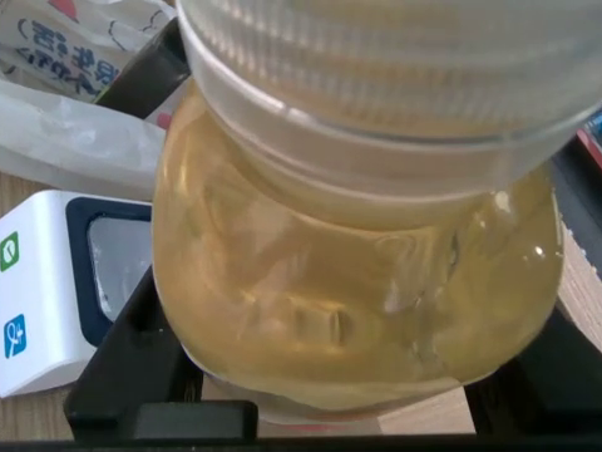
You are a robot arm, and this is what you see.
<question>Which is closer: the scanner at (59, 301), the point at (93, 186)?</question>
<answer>The scanner at (59, 301)</answer>
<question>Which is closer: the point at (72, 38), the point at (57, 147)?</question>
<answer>The point at (57, 147)</answer>
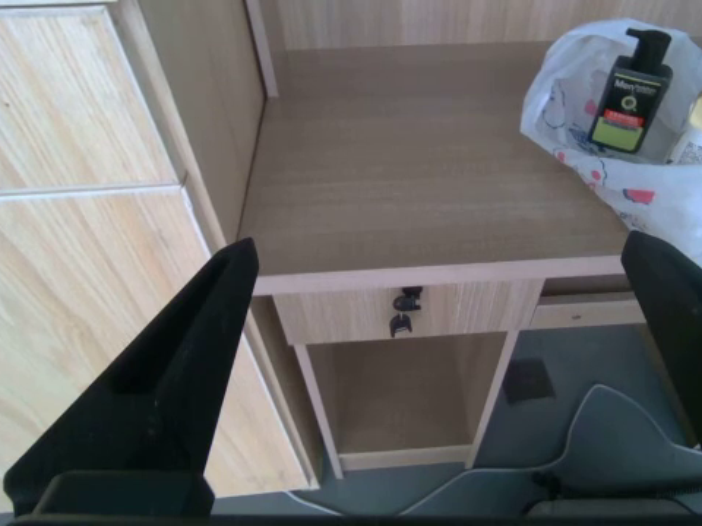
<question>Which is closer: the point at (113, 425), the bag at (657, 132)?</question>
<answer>The point at (113, 425)</answer>
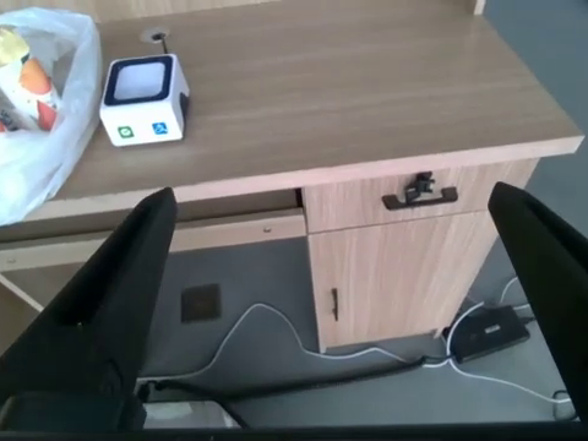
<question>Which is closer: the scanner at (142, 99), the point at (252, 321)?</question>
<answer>The scanner at (142, 99)</answer>
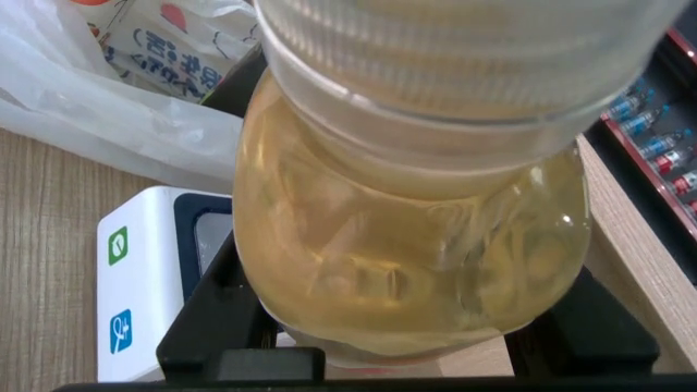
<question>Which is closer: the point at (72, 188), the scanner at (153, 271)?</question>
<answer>The scanner at (153, 271)</answer>
